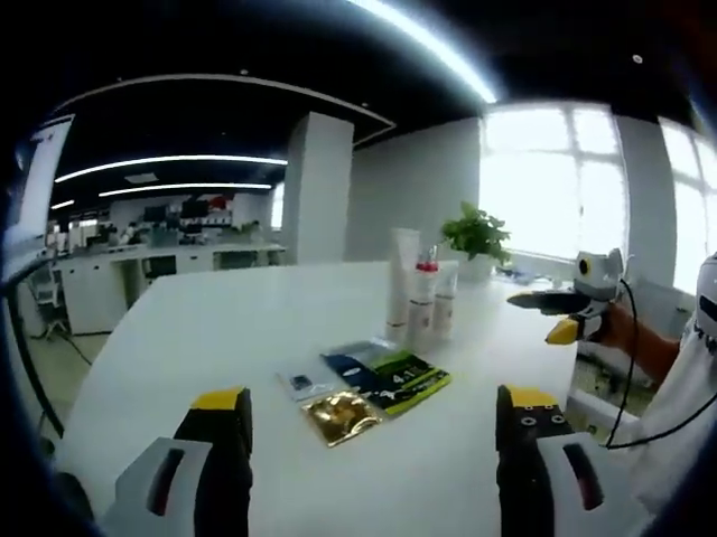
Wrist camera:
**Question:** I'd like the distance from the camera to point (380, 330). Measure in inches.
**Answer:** ~16.6 inches

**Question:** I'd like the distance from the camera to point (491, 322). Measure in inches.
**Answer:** ~19.0 inches

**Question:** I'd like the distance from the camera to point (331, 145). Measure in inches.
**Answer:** ~105.3 inches

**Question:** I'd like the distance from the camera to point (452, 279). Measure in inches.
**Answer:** ~15.0 inches

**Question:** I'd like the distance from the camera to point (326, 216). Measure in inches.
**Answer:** ~113.8 inches

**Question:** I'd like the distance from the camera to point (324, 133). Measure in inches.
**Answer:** ~101.4 inches

